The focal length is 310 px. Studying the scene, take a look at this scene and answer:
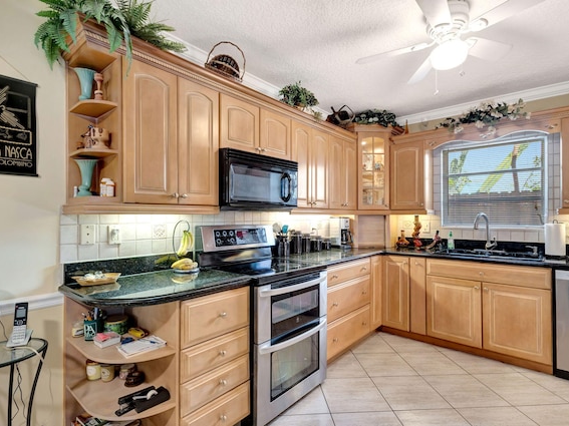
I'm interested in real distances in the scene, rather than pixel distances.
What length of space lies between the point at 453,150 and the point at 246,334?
3290 millimetres

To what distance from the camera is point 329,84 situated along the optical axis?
3075 millimetres

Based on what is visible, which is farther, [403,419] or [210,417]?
[403,419]

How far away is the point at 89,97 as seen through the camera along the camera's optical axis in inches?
69.1

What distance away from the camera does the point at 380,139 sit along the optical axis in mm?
3831

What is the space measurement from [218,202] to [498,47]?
2070 mm

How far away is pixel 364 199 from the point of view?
12.5ft

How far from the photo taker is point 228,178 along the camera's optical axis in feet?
7.16

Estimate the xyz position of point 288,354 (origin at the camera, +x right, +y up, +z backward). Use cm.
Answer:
(3, -98, -216)

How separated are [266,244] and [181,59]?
160cm

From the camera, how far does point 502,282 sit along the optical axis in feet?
9.38

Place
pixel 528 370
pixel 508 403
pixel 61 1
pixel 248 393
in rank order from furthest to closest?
pixel 528 370, pixel 508 403, pixel 248 393, pixel 61 1

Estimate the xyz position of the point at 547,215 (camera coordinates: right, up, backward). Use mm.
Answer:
(2667, -21, -3212)

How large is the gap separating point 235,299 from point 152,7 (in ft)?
6.20

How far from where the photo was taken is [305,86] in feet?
10.2

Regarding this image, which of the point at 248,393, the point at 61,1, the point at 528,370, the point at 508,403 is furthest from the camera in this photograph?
the point at 528,370

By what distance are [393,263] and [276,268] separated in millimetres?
1745

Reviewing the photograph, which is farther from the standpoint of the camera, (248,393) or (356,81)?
(356,81)

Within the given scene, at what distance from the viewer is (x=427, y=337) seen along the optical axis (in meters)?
3.30

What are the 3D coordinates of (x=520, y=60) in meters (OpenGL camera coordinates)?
(1.99, 1.29, -2.66)

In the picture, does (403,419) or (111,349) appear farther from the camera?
(403,419)

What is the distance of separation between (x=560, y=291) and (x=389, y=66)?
2.34 m

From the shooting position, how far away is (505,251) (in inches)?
132
